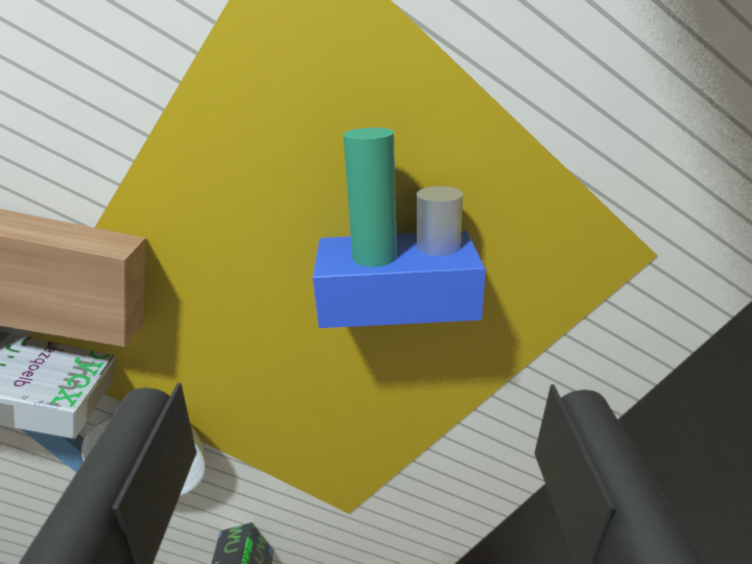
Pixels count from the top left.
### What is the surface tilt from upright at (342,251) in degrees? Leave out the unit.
0

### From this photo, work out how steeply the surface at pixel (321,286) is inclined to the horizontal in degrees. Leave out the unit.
0

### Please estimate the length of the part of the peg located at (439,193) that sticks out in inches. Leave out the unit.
1.0

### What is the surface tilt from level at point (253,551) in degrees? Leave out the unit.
90

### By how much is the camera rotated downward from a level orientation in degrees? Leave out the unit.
61

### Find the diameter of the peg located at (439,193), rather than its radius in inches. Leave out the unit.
0.8

